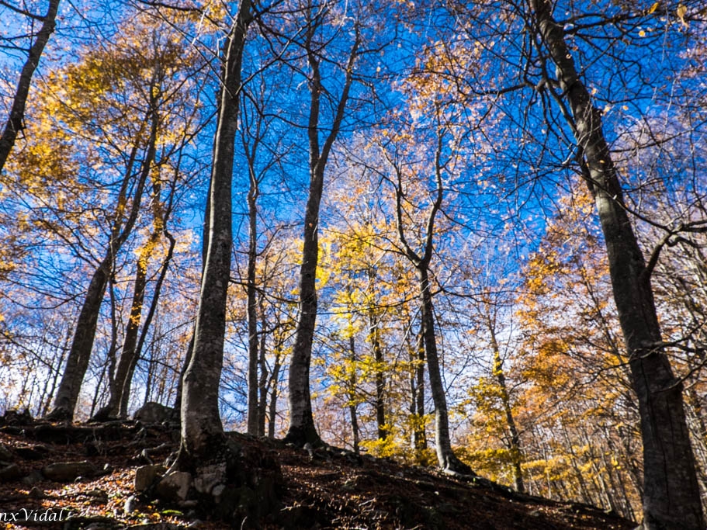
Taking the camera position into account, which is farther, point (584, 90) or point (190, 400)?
point (584, 90)

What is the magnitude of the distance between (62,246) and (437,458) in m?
10.4

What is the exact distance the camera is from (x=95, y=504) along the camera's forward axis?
3.01 m

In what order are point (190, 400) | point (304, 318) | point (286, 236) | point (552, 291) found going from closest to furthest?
point (190, 400), point (304, 318), point (552, 291), point (286, 236)

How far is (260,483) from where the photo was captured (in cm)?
337

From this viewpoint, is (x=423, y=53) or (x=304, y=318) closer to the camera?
(x=423, y=53)

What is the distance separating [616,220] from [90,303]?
32.4 feet

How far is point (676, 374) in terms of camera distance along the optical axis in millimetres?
9285

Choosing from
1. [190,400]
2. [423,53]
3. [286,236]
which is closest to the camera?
[190,400]

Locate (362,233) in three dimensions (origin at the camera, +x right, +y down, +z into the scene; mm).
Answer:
(215, -801, 8907)

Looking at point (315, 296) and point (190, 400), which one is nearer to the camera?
point (190, 400)

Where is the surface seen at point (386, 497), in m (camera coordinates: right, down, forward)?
(0.38, 2.65, 4.04)

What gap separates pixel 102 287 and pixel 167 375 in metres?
19.3

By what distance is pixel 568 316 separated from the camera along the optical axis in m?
11.6

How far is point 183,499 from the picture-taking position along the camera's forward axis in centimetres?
305

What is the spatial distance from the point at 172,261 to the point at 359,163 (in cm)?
752

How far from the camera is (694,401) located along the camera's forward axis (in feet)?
26.9

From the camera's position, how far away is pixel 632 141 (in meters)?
3.09

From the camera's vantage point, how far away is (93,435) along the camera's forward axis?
572cm

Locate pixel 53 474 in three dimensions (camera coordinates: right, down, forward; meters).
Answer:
(-3.30, 2.31, 3.88)

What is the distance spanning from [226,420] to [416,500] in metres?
21.2

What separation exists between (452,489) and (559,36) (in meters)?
6.44

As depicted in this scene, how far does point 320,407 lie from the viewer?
24680 mm
